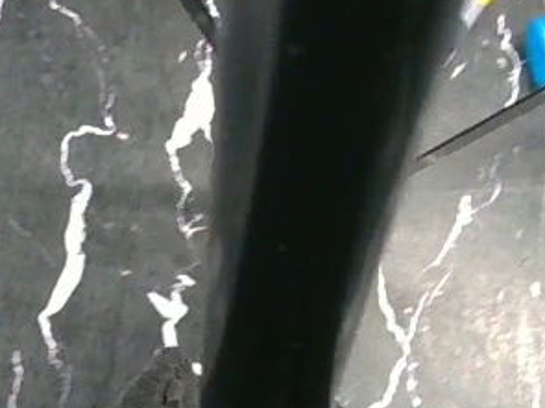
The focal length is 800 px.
Looking at this photo, what's the depth of the spot at pixel x=6, y=91?
Answer:
Approx. 289 millimetres
Checking: how far is the spot at pixel x=91, y=163 from my camera right now?
Answer:
Approx. 283 millimetres
Report the depth value at the spot at pixel x=512, y=327.
Answer:
Approx. 273 millimetres
Between the spot at pixel x=91, y=163 and the spot at pixel x=512, y=327, what's the distance?
Answer:
Approx. 157 millimetres
From the camera's point of view, is the spot at pixel x=501, y=109 more than 600 millimetres away? Write 1 for yes and 0 for no.
Answer:
0
Out of the spot at pixel x=516, y=48 and the spot at pixel x=361, y=168, which one is the farther away?
Answer:
The spot at pixel x=516, y=48
Compute the depth of the spot at pixel x=407, y=331 in camera coordinates.
Answer:
Approx. 272 millimetres
